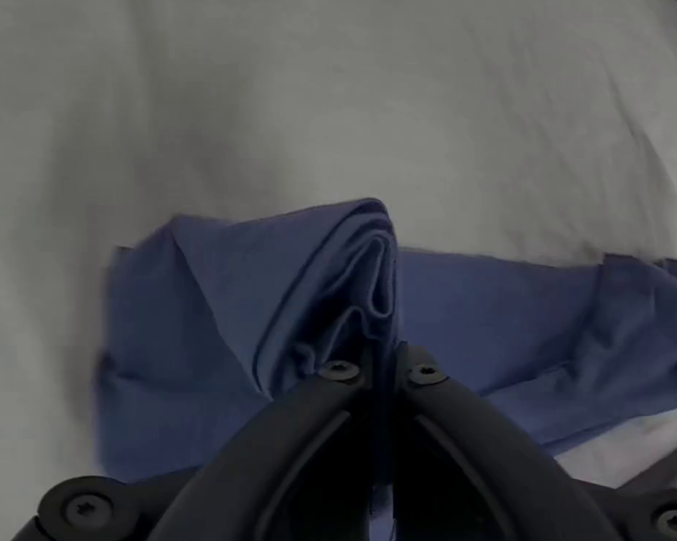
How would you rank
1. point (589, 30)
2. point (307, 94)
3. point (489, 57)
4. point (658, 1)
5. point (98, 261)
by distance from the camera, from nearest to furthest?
1. point (98, 261)
2. point (307, 94)
3. point (489, 57)
4. point (589, 30)
5. point (658, 1)

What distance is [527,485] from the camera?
58mm

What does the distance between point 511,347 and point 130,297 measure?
0.230 m

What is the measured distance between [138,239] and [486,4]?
1.337ft

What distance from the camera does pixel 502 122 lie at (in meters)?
0.326

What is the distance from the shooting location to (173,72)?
0.230m

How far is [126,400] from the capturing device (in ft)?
0.620

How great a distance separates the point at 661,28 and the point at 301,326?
96.6cm

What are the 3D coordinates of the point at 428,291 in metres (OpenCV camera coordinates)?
(0.055, 0.014, 0.256)

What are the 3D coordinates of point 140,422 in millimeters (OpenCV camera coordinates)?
(-97, 79, 189)

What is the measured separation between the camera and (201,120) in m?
0.233

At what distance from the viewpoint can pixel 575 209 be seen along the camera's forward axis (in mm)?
339

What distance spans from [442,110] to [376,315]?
0.244 metres

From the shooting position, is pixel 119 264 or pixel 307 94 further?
pixel 307 94

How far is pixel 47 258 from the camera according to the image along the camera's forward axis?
0.189 meters

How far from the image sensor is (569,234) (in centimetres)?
33.0

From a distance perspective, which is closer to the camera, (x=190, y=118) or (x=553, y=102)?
(x=190, y=118)
